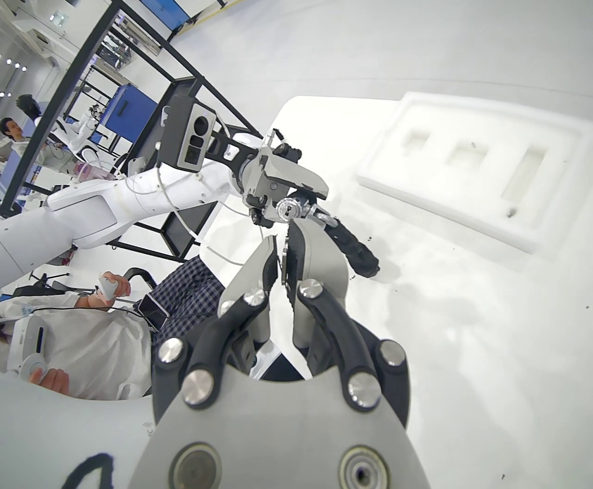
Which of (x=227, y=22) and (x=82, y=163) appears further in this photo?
(x=227, y=22)

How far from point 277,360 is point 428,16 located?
1.946m

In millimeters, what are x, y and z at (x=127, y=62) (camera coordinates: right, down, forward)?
(-3561, -3823, 4565)

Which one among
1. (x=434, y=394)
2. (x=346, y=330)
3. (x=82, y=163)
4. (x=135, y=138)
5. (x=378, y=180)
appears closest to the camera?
(x=346, y=330)

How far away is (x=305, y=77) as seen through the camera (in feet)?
5.238

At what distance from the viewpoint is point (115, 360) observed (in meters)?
0.633

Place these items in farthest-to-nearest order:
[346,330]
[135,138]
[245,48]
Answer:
[245,48], [135,138], [346,330]

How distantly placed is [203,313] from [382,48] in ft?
5.680

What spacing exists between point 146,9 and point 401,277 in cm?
628.6

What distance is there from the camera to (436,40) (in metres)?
1.078

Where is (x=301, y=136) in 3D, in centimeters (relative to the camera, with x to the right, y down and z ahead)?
(3.6, -27.3, 61.1)

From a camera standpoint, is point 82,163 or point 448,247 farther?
point 82,163

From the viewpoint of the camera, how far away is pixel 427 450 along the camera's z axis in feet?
0.914

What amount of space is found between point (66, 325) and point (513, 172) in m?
1.082

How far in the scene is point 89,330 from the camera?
62.0cm

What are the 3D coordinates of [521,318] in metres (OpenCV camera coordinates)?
(0.320, 0.115, 0.269)

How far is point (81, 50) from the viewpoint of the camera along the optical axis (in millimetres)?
604

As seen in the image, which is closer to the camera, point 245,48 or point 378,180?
point 378,180

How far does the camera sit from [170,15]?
391.1 cm

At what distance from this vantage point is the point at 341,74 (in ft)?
4.565

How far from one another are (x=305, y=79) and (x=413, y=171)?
5.180 ft

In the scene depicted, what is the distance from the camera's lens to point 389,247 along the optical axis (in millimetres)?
400

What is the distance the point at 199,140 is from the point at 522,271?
1.479 feet
